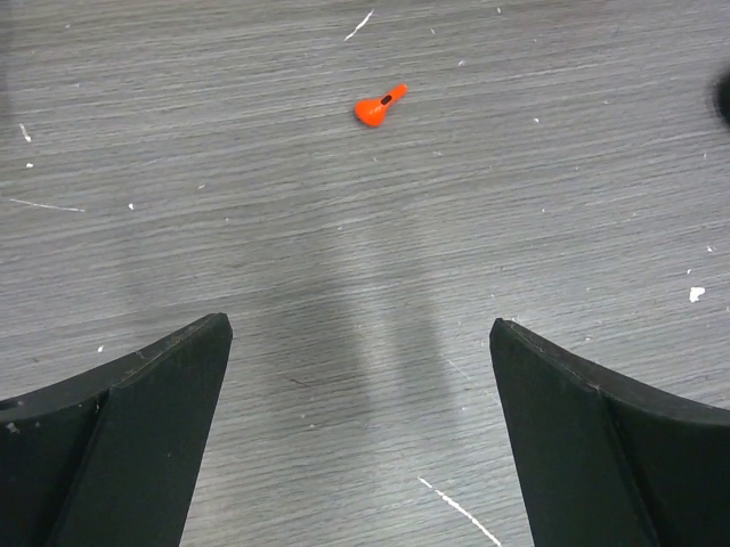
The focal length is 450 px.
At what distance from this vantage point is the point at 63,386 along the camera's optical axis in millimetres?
85

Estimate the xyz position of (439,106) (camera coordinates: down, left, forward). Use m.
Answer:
(-0.094, -0.041, 0.249)

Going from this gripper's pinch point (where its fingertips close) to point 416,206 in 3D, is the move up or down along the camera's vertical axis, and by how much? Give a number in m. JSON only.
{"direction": "up", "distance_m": 0.054}

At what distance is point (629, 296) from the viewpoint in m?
0.24

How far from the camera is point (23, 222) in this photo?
0.22m

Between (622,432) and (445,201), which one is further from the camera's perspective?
(445,201)

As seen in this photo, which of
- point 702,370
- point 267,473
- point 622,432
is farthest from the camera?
point 702,370

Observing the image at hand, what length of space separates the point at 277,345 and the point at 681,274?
0.22 m

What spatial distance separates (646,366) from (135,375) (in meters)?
0.25

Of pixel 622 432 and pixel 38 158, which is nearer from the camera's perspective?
pixel 622 432

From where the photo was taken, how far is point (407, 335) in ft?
0.75

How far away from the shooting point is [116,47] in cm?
23.8

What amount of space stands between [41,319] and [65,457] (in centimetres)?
18.7

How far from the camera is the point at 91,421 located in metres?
0.07

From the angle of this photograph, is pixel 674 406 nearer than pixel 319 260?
Yes

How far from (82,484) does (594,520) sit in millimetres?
91

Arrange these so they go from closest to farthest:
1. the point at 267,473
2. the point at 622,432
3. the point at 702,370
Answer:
the point at 622,432 → the point at 267,473 → the point at 702,370

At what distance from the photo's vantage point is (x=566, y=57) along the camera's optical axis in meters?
0.26

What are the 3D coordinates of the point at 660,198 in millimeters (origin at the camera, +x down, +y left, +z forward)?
(-44, -168, 252)

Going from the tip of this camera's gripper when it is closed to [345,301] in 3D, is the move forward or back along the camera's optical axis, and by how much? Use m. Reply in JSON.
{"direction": "forward", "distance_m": 0.080}

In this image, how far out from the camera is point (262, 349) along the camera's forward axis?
22.3cm

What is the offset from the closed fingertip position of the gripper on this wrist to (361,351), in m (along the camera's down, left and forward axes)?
(0.021, 0.000, 0.077)

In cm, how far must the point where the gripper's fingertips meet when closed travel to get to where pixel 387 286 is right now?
8.5

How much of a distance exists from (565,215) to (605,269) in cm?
3.6

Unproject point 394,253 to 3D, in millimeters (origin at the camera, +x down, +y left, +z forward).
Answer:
(-12, -15, 235)

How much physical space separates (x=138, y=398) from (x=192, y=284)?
143 millimetres

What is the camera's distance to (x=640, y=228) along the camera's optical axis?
0.25 m
